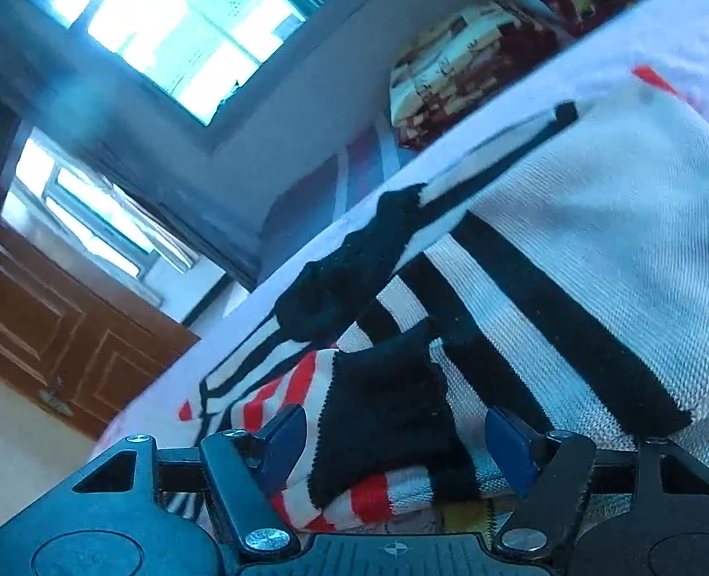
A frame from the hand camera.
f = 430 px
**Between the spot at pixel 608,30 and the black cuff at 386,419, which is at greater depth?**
spot at pixel 608,30

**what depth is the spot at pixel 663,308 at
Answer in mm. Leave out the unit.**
126

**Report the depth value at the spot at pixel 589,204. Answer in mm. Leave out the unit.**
176

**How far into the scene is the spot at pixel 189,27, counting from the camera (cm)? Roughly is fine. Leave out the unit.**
174

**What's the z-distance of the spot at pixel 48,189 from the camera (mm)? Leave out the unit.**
3270

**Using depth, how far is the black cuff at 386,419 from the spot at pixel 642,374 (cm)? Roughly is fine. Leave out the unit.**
11

